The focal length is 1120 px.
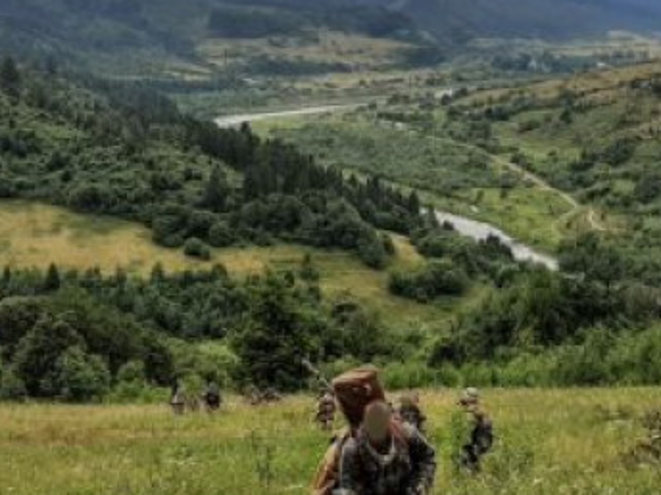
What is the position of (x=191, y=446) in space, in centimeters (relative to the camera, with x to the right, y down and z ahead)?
(-307, 440, 2502)

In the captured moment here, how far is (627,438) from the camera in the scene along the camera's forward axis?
69.7 feet

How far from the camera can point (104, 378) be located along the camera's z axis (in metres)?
51.4

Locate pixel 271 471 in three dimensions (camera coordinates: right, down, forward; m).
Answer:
(-1.07, 4.11, 20.71)

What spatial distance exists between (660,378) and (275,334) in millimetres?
18438

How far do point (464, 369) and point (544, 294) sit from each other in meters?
14.5

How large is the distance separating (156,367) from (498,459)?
46.2 m

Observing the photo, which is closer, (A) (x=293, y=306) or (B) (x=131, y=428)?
(B) (x=131, y=428)

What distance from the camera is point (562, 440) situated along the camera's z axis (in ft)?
71.3

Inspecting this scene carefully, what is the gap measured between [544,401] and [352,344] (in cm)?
3743

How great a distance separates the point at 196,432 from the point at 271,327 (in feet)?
76.7

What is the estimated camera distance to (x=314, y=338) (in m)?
55.7

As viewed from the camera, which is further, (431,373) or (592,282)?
(592,282)

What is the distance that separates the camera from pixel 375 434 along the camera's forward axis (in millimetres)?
11672

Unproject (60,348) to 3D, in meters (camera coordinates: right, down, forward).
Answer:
(-12.58, 4.71, 52.90)

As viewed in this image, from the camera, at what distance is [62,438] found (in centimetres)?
2821

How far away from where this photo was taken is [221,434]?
26.9 meters

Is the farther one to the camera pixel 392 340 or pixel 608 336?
pixel 392 340

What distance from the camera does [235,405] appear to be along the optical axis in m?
38.4

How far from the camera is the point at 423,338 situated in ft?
254

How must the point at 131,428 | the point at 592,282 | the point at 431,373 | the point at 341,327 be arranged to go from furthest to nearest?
the point at 341,327
the point at 592,282
the point at 431,373
the point at 131,428

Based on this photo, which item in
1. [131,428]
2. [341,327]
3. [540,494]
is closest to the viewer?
[540,494]

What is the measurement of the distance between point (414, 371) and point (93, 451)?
22722 millimetres
